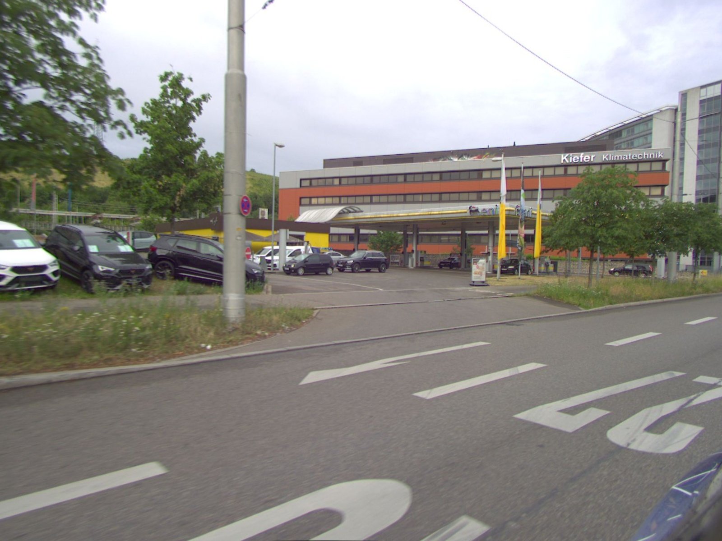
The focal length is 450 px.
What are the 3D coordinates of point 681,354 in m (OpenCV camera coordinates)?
(5.71, 1.45, 8.52)

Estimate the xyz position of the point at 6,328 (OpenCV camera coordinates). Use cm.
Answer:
(-509, 81, 608)

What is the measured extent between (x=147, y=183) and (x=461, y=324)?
1167 centimetres

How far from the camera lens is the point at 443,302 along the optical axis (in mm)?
15813

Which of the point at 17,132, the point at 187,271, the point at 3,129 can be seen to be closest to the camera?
the point at 3,129

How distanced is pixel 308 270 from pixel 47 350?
2277 centimetres

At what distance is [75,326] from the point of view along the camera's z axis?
697 cm

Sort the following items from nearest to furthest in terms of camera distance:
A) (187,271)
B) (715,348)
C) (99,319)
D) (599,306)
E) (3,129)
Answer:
(3,129) < (99,319) < (715,348) < (187,271) < (599,306)

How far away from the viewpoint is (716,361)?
7898mm

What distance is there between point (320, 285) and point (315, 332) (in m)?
11.0

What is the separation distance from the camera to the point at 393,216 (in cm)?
4539

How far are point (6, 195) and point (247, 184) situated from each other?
4193mm

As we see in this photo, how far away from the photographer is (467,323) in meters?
11.9

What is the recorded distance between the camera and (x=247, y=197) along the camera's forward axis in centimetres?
924

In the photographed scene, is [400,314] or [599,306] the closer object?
[400,314]

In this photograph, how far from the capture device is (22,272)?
1087 cm

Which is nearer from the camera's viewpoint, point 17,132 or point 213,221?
point 17,132

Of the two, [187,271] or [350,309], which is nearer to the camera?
[350,309]

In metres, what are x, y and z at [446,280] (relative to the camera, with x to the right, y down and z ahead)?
(5.04, 0.59, 27.33)

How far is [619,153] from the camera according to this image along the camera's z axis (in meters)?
79.0

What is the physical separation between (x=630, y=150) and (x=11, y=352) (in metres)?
90.5

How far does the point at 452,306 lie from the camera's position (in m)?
15.0

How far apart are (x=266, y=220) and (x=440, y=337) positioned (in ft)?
108
